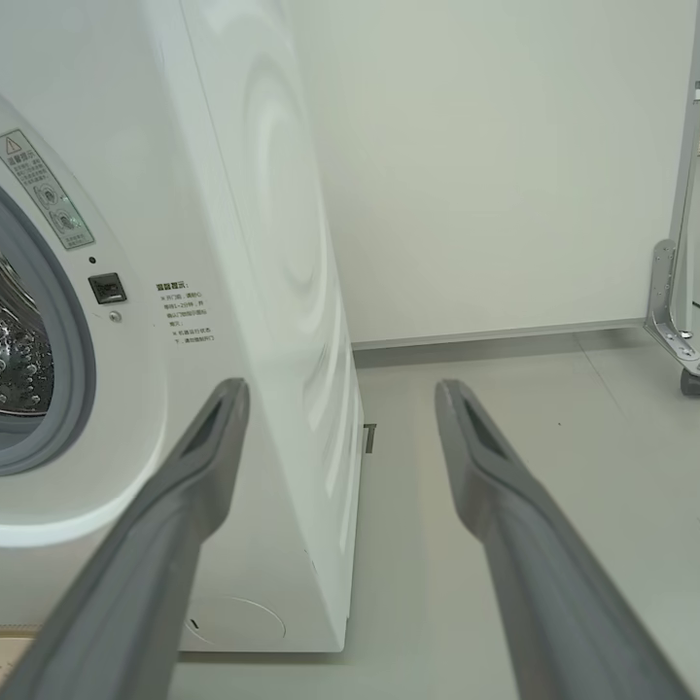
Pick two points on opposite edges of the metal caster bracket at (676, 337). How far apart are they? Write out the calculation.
Physical size ≈ 25.6 cm
Opposite edges: (652, 263), (695, 395)
Size in the image = √((695 − 652)² + (395 − 263)²) = 139 px
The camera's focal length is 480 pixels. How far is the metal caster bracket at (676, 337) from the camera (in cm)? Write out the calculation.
Depth = focal length × physical size ÷ size in the image = 480 × 25.6 ÷ 139 = 88.4 cm
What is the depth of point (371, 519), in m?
0.732
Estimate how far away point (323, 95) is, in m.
0.791
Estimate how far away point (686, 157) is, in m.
0.773
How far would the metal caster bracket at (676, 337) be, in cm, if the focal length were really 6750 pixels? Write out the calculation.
Depth = focal length × physical size ÷ size in the image = 6750 × 25.6 ÷ 139 = 1243.2 cm
